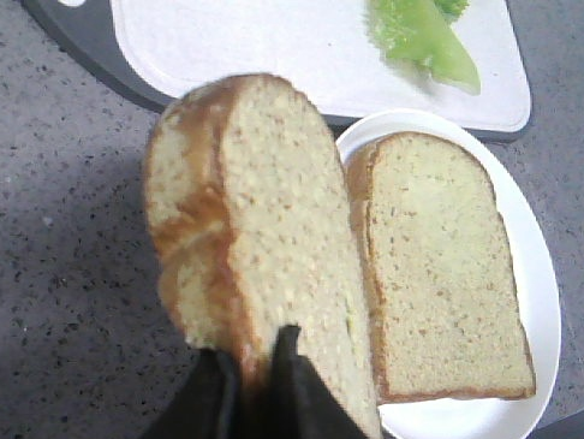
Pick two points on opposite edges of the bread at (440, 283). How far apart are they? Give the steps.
True span ~ 13.9 cm
Opposite edges: (417, 133), (458, 397)
Span in pixels = sqrt((458 - 417)**2 + (397 - 133)**2) = 267 px
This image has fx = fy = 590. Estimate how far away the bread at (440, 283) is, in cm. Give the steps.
Distance from the camera = focal length * true span / span in pixels = 590 * 13.9 / 267 = 30.7 cm
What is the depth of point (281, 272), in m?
0.129
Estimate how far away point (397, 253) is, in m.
0.287
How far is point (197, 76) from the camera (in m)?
0.274
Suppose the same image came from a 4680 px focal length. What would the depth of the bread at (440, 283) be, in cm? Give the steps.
Distance from the camera = focal length * true span / span in pixels = 4680 * 13.9 / 267 = 243.6 cm
